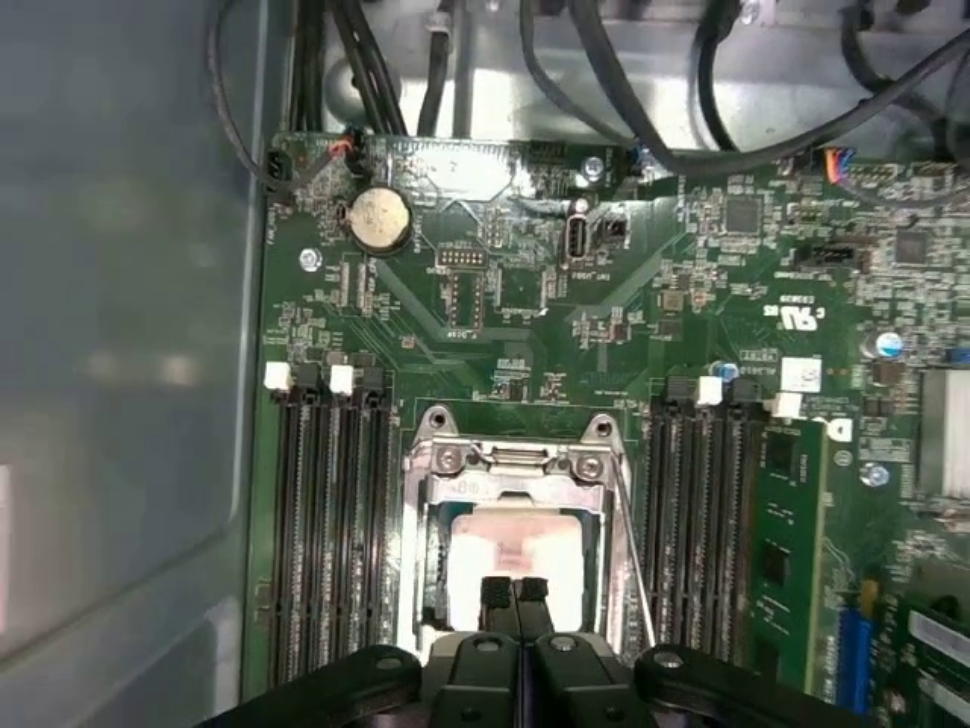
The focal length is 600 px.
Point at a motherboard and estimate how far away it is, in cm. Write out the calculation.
Location: (600, 375)
Opposite edges: (256, 414), (952, 439)
Apparent size = √((952 − 256)² + (439 − 414)²) = 696 px
Real size ≈ 22.7 cm
Depth = focal length × real size / apparent size = 600 × 22.7 / 696 = 19.6 cm
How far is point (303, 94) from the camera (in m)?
0.22
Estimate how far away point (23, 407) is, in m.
0.10
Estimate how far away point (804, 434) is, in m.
0.17
